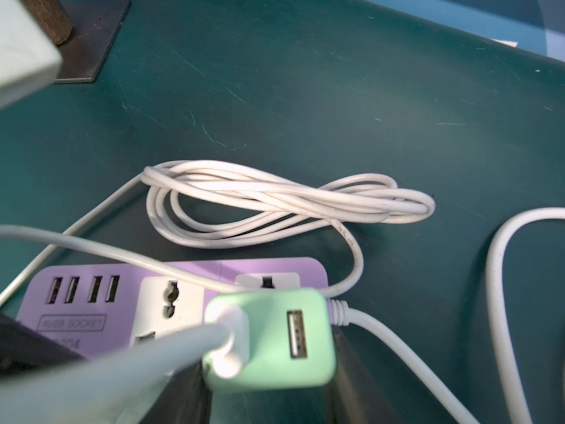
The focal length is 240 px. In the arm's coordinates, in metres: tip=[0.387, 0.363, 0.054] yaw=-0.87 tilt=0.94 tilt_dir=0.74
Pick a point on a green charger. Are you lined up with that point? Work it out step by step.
Green charger: at (269, 341)
Where the gripper would land if it went straight down: (265, 344)
Offset right in the image ~ 0.002 m
Offset up in the image ~ 0.001 m
Image right, in the arm's axes = (cos(yaw), sin(yaw)) = (cos(-0.87), sin(-0.87)) = (0.645, -0.764)
Image up, in the arm's axes = (-sin(yaw), cos(yaw)) = (0.764, 0.645)
Move = offset right * image right + offset up * image up = 0.002 * (0.645, -0.764) + 0.001 * (0.764, 0.645) = (0.002, -0.001) m
Goal = tip + move = (0.387, 0.363) + (0.002, -0.001) = (0.389, 0.362) m
Distance to move = sqrt(0.002**2 + (-0.001)**2) = 0.002 m
Lined up (within 0.02 m)? 0.002 < 0.02, so yes
